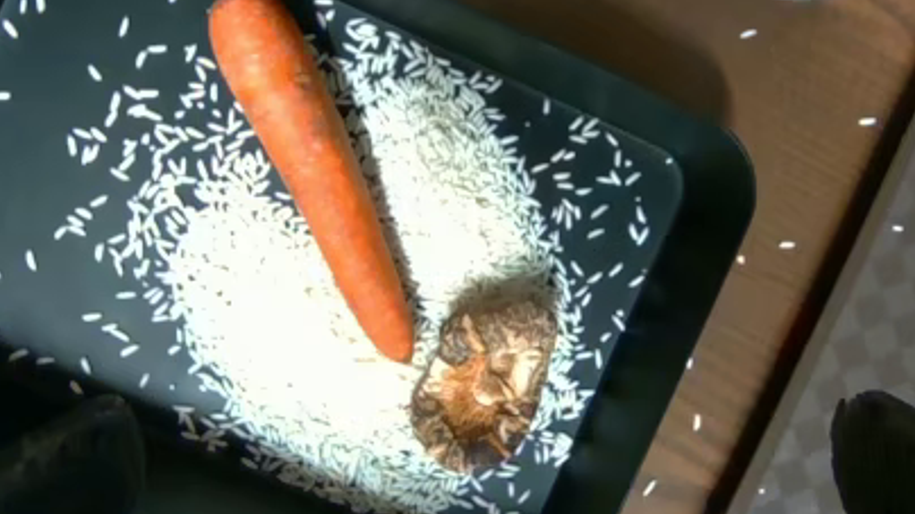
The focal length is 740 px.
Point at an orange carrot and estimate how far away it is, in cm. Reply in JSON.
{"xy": [261, 48], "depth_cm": 23.3}
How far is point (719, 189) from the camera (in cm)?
25.6
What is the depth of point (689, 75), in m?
0.28
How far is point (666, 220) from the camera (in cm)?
27.4
